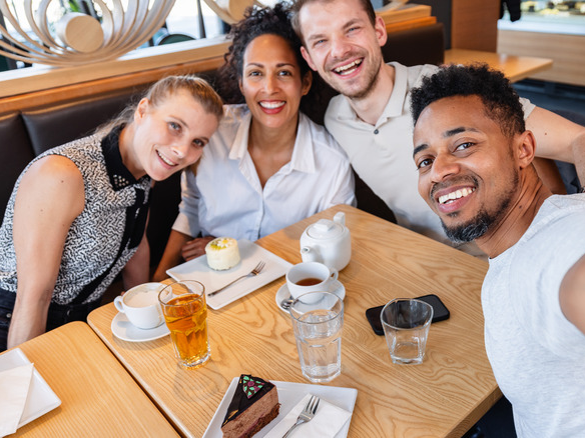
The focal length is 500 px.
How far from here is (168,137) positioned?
5.25 ft

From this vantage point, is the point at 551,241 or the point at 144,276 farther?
the point at 144,276

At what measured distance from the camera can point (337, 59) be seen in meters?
1.84

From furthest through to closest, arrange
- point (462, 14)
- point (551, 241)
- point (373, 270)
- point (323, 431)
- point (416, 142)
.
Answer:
point (462, 14) > point (373, 270) > point (416, 142) > point (323, 431) > point (551, 241)

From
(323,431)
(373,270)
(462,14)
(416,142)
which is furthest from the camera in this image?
(462,14)

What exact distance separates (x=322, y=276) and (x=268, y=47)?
39.6 inches

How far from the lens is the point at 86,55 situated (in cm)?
207

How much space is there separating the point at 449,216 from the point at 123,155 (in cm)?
110

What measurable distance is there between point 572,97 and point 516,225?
18.1 feet

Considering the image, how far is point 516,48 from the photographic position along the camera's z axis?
19.2 ft

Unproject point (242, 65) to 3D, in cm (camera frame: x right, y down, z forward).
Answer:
(-19, -60, 194)

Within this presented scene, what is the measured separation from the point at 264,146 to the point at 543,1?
17.1ft

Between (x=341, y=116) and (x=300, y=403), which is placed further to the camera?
(x=341, y=116)

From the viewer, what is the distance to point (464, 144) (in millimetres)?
1021

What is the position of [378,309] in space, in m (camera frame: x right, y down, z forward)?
(0.21, 0.22, 1.21)

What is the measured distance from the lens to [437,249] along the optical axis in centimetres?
147

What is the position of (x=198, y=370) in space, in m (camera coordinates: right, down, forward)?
(-0.20, 0.33, 1.10)

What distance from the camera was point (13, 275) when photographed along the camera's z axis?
1649mm

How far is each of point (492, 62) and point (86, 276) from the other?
3052mm

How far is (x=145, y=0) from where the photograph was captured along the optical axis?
6.85 feet

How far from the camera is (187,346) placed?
3.60 feet

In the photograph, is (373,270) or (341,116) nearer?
(373,270)

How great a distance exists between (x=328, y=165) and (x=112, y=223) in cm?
85
